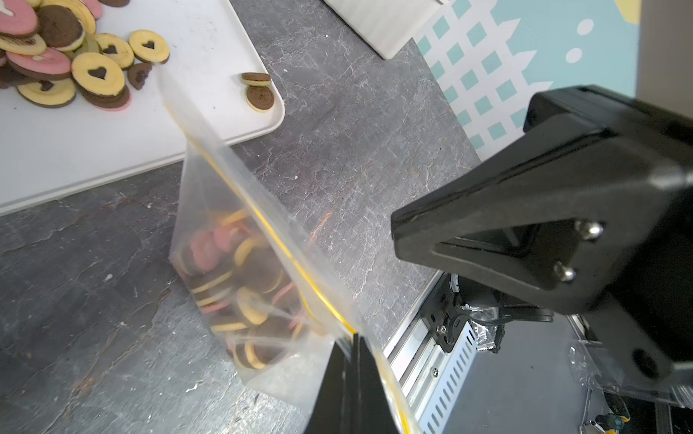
From the camera, how far is point (383, 124)? Measure in cm.
About 40.8 centimetres
From the camera, how far is point (376, 300)? Measure in cm.
About 31.9 centimetres
From the camera, how far is point (316, 240)? Measure in cm.
About 29.5 centimetres
From the camera, how far is point (206, 65)? Measure in cm.
About 27.1 centimetres
From the camera, how far is point (483, 31)? Measure in cm.
About 47.9 centimetres
From the camera, how far is point (183, 15)? Measure in cm.
About 27.1 centimetres
Estimate how far from the lens point (132, 138) is. Measure in cm.
About 22.1 centimetres
Can you estimate how far point (206, 65) is from point (483, 31)? Measure in cm.
About 50.2 centimetres
